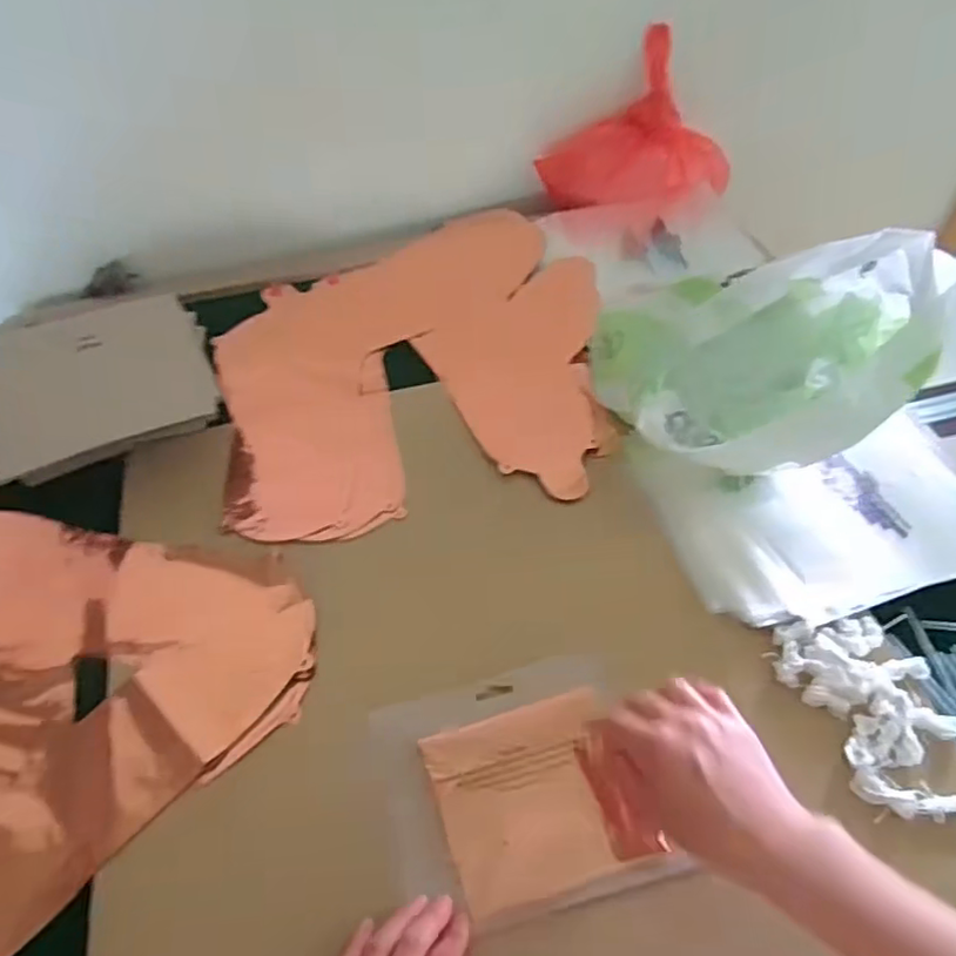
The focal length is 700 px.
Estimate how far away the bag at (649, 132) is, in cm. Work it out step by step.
Edge pixels: (649, 27), (722, 194)
Physical size ≈ 21.9 cm
Size in the image = √((722 − 649)² + (194 − 27)²) = 182 px
Depth = focal length × physical size / size in the image = 700 × 21.9 / 182 = 84.2 cm
